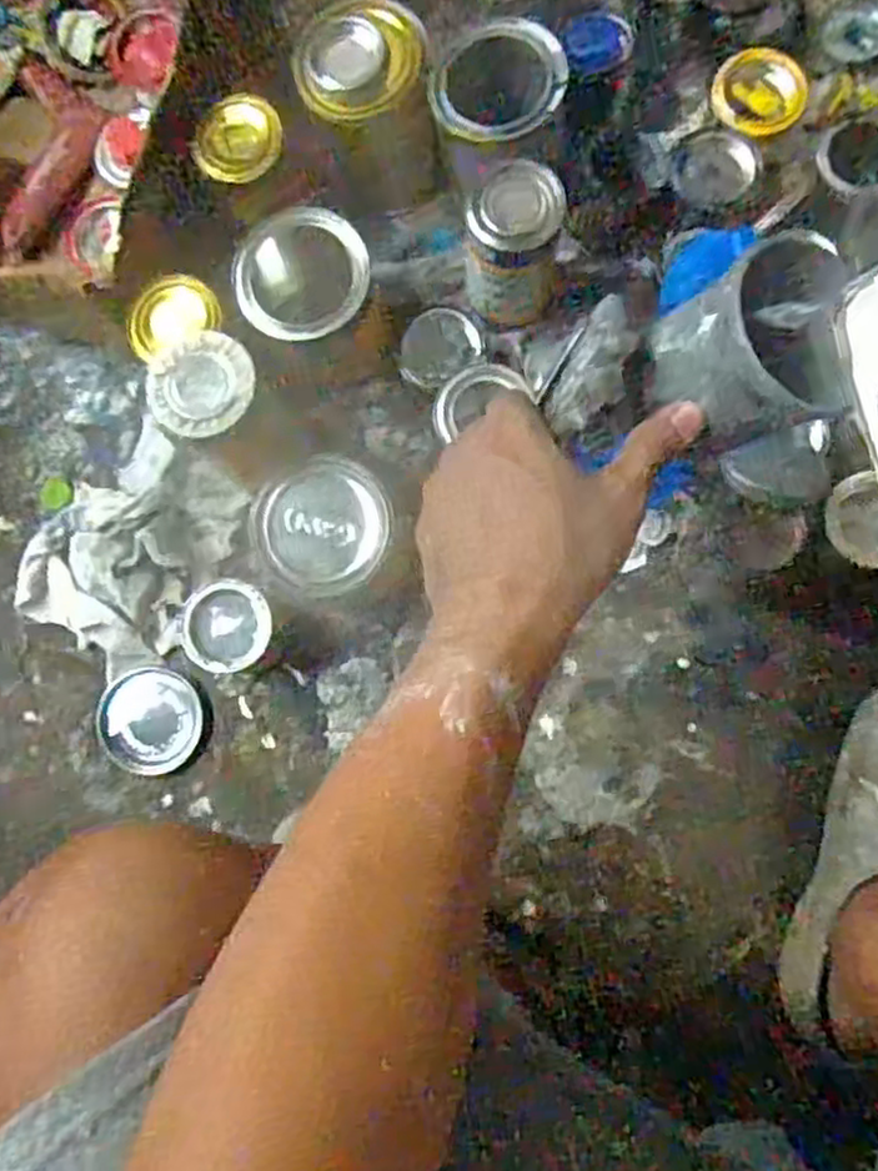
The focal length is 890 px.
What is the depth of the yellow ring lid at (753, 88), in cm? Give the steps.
Endpoints: (709, 93), (809, 93)
Physical size ≈ 8.2 cm
Apparent size = 809 - 709 = 100 px
Distance from the camera = focal length * physical size / apparent size = 890 * 8.2 / 100 = 73.0 cm
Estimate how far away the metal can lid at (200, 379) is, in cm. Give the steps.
Endpoints: (144, 386), (256, 386)
Physical size ≈ 7.7 cm
Apparent size = 256 - 144 = 112 px
Distance from the camera = focal length * physical size / apparent size = 890 * 7.7 / 112 = 61.2 cm
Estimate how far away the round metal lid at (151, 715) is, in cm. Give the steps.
Endpoints: (95, 722), (207, 722)
Physical size ≈ 9.8 cm
Apparent size = 207 - 95 = 112 px
Distance from the camera = focal length * physical size / apparent size = 890 * 9.8 / 112 = 77.9 cm
